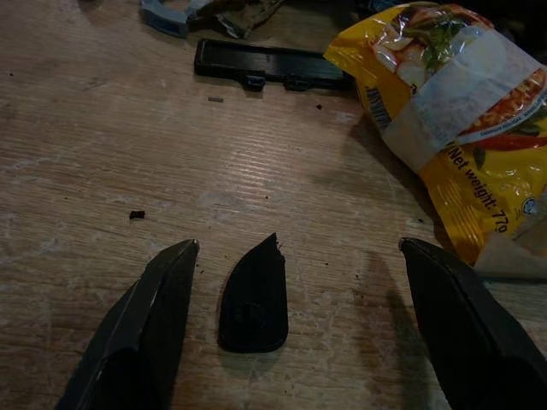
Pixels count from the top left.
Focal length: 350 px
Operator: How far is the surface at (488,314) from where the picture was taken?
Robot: 7.1 cm.
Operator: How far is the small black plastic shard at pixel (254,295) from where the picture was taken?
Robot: 10.8 cm.
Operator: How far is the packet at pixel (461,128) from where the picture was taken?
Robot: 12.7 cm.
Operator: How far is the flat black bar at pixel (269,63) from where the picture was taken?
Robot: 18.9 cm.
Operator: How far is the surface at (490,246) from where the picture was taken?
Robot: 11.9 cm.
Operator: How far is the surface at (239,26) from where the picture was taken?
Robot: 21.0 cm.
